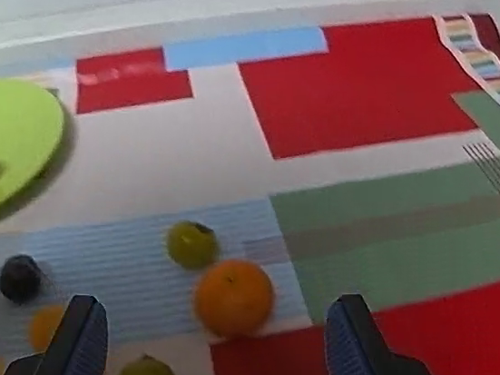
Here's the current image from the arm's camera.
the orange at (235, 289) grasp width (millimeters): 40
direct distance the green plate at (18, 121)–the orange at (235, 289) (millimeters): 271
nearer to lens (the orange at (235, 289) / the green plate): orange
